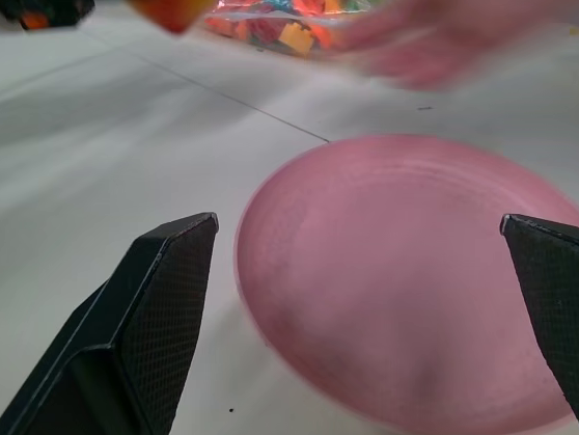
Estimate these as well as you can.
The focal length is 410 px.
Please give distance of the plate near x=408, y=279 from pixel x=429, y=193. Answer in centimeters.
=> 7.7 cm
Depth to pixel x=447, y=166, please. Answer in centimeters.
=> 28.1 cm
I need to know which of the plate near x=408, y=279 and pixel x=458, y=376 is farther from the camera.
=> the plate near x=408, y=279
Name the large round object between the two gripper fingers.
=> A pink plate.
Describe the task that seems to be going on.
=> A gripper seems to be positioned over a plate, perhaps to pick it up or place something on it, while a hand moves nearby.
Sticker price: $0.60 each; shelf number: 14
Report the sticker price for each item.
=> The sticker price is $0.60 each.
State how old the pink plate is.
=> I can't tell the plate's age from a photo.
